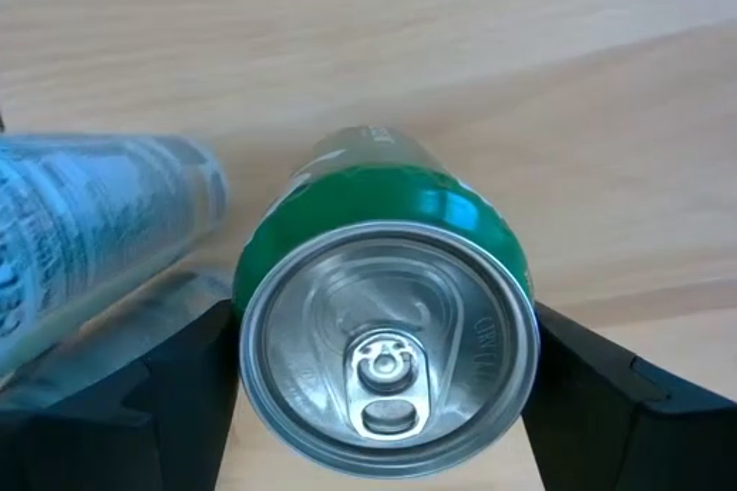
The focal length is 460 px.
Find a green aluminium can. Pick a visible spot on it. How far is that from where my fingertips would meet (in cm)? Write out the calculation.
Where the fingertips would meet: pixel (358, 320), depth ~ 11.0 cm
Green aluminium can: pixel (383, 286), depth ~ 8.2 cm
Ahead = object depth - fingertip depth = 8.2 - 11.0 = -2.8 cm
Right of the fingertips ~ 0.2 cm
Down from the fingertips ~ -1.1 cm
Straight-line distance = sqrt(ahead**2 + right**2 + down**2) = sqrt((-2.8)**2 + 0.2**2 + (-1.1)**2) = 3.0 cm
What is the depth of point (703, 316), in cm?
25.7
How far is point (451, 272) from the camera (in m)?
0.080
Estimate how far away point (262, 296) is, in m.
0.082
